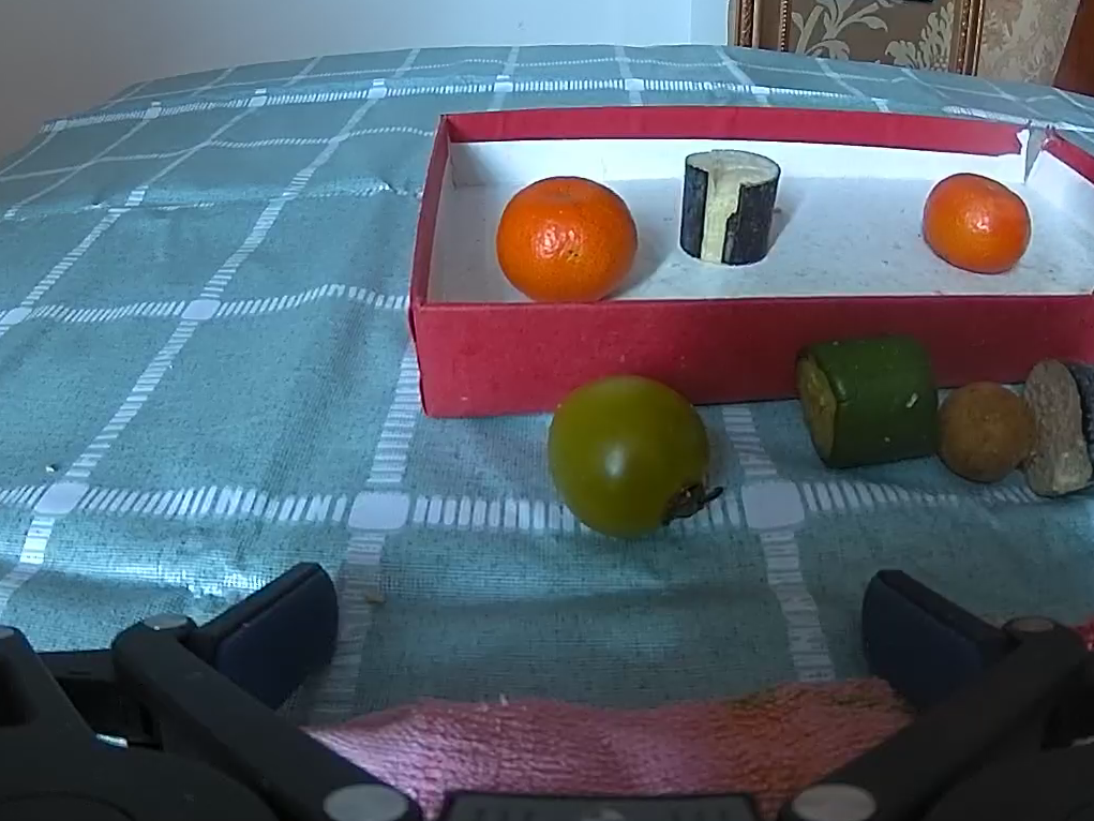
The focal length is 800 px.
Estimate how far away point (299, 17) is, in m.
0.79
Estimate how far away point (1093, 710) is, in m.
0.08
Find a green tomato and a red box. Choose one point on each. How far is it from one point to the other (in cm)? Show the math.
Green tomato: pixel (625, 446), depth ≈ 15.9 cm
Red box: pixel (500, 355), depth ≈ 19.6 cm
Gap across the image ≈ 3.5 cm
Depth gap = 19.6 − 15.9 = 3.7 cm
Straight-line distance = √(gap across the image² + depth gap²) = √(3.5² + 3.7²) = 5.1 cm
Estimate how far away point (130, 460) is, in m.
0.19
